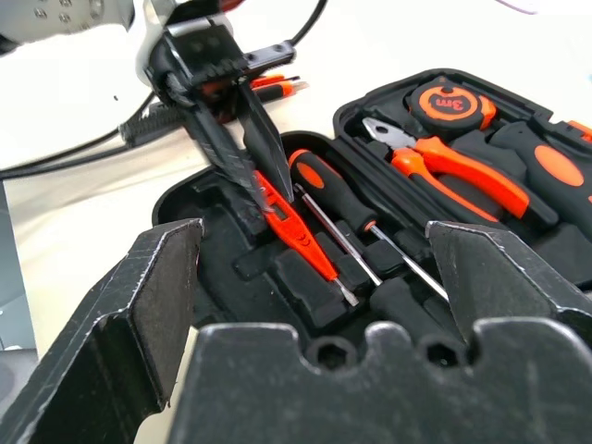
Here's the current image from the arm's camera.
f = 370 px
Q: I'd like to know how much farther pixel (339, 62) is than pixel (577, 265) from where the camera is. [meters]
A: 0.198
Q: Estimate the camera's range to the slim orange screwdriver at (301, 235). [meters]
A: 0.228
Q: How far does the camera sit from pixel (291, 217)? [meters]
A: 0.234
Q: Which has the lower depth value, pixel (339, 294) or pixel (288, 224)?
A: pixel (339, 294)
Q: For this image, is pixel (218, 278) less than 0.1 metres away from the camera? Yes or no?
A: No.
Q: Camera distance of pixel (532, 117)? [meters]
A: 0.266
